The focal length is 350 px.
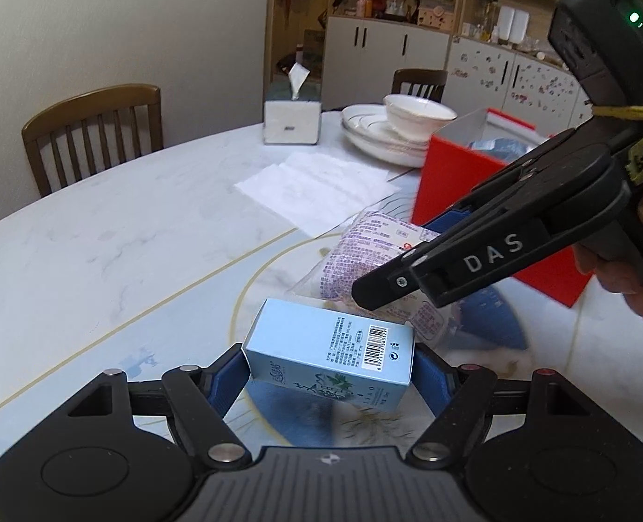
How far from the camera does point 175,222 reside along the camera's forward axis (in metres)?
0.35

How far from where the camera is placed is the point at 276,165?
1.479 ft

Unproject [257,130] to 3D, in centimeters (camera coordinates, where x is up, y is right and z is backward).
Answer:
(22.7, -11.3, -57.2)

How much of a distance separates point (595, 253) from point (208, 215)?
0.35m

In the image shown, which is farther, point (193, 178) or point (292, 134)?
point (292, 134)

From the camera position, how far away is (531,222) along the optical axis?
0.303ft

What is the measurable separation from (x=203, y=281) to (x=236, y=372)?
0.580 ft

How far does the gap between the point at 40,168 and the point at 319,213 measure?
37.18 inches

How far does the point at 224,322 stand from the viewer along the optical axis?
0.836ft

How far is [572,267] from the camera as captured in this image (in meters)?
0.27

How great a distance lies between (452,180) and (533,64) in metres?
1.83

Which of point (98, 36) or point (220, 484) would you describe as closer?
point (220, 484)

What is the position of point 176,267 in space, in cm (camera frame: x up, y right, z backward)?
(-0.5, -13.1, -29.7)

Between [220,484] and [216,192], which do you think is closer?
[220,484]

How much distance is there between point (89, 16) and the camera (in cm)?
64.2

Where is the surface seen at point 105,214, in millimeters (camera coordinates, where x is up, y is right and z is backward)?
(55, -254, -350)

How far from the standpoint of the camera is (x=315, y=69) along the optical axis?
2543mm

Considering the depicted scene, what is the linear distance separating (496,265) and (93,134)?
3.791 feet

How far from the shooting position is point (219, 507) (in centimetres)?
4.4

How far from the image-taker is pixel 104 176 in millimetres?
420

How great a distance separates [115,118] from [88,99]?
0.392 ft

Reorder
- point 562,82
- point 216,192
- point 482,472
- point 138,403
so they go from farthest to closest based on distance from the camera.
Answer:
point 562,82 > point 216,192 > point 138,403 > point 482,472

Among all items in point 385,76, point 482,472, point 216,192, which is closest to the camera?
point 482,472
